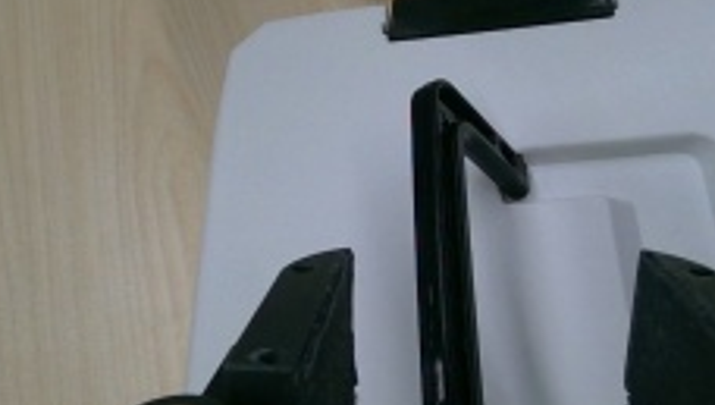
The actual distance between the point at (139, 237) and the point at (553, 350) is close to 140 mm.
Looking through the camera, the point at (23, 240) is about 238 mm away.
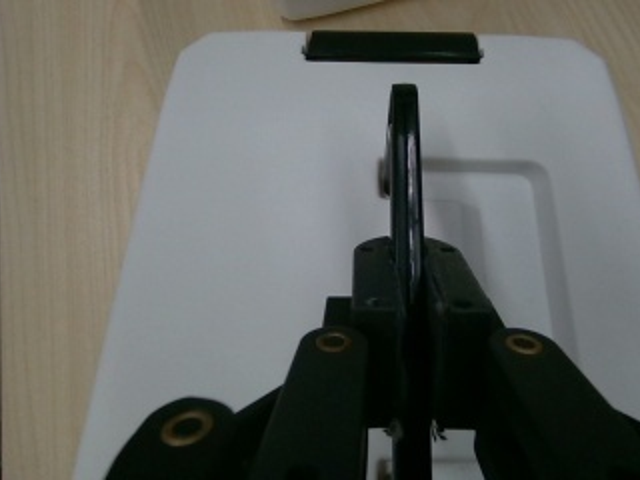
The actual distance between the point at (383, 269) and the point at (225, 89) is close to 134 mm.
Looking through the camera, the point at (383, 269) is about 92 mm away.
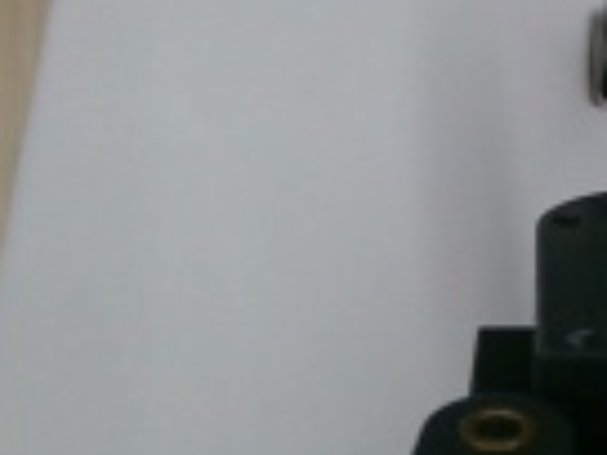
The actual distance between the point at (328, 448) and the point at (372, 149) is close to 52 mm.
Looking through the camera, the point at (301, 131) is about 179 mm away.
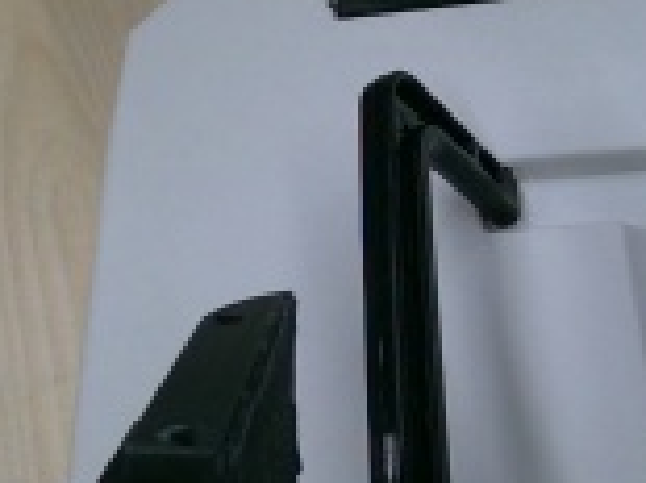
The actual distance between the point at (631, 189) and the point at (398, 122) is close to 63 mm.
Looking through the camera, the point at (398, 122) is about 148 mm away.
